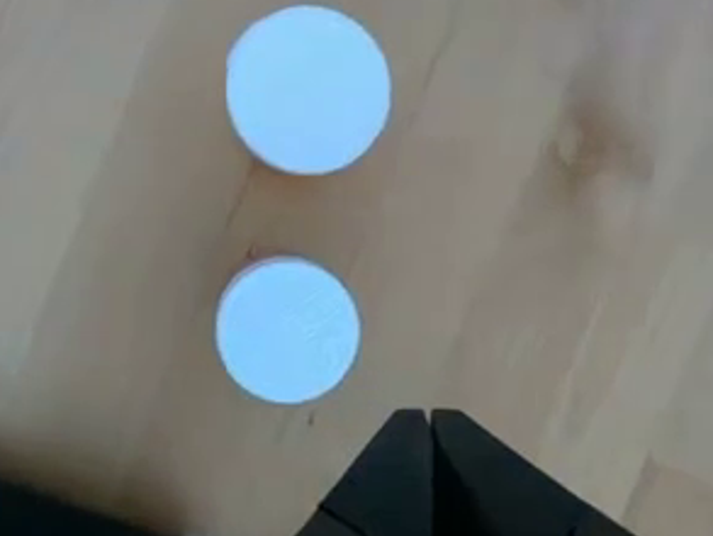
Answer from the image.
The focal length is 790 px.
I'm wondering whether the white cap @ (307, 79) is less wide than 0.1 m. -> yep
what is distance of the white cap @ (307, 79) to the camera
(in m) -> 0.213
